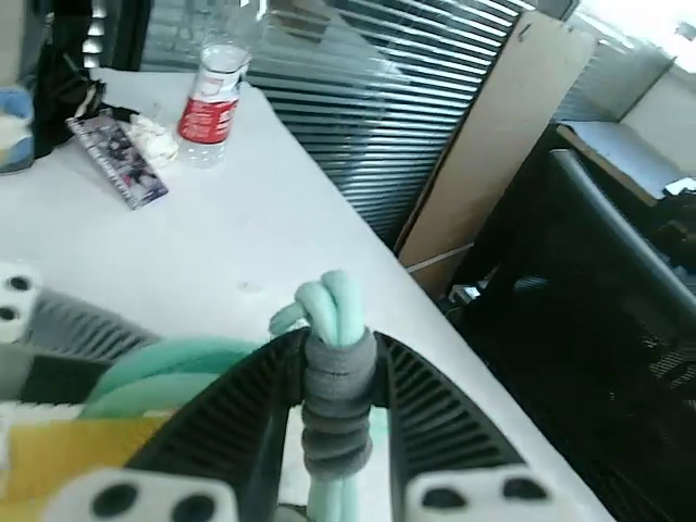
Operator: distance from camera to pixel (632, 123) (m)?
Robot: About 1.690 metres
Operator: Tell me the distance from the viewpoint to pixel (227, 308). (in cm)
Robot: About 43.9 centimetres
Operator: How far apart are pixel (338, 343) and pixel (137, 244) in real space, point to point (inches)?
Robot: About 15.2 inches
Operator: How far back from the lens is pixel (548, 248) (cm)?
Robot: About 58.6 centimetres
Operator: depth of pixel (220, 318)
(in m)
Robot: About 0.428 metres
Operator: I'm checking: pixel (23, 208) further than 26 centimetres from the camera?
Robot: Yes
